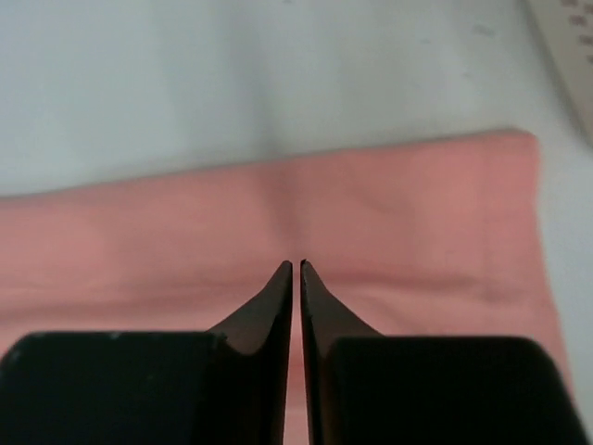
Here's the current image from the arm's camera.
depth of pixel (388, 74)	0.225 meters
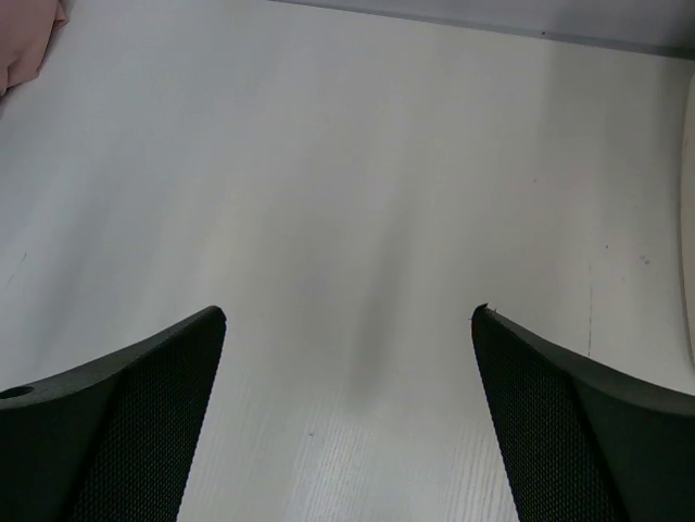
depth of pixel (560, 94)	0.436 meters
